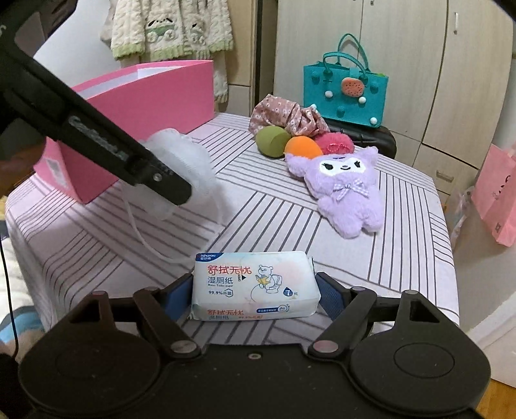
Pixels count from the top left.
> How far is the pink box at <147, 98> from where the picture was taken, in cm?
About 24.4 cm
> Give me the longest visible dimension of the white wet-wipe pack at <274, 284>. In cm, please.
About 7.4 cm
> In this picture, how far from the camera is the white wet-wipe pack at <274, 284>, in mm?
About 139 mm
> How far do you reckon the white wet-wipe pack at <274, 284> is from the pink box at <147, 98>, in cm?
About 25.8 cm
